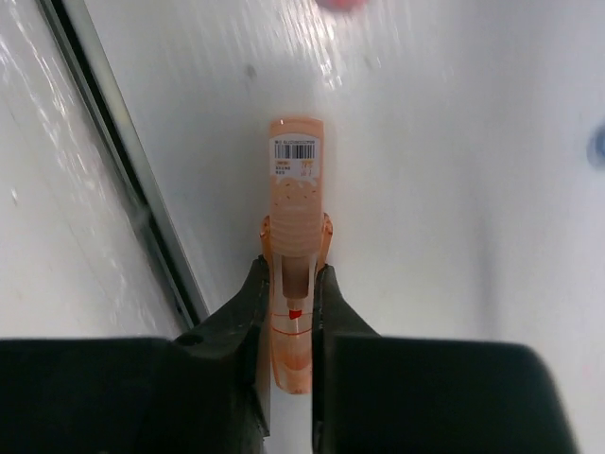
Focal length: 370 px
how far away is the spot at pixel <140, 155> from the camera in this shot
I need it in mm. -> 133
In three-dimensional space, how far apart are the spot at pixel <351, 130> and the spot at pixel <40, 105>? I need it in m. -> 0.105
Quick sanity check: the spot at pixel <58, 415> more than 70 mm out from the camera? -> nope
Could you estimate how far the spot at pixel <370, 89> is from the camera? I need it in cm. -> 13.2
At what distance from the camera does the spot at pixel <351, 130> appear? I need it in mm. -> 136
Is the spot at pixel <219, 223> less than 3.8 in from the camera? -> nope
